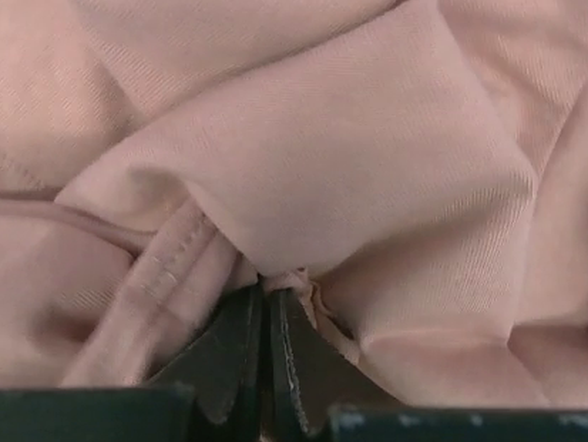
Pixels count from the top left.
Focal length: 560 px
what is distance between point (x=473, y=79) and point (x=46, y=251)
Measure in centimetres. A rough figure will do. ~10 cm
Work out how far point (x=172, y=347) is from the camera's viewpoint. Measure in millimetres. ~110 mm
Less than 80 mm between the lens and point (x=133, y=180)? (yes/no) no
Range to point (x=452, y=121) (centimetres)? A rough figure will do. ~11 cm
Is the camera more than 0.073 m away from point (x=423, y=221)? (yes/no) yes
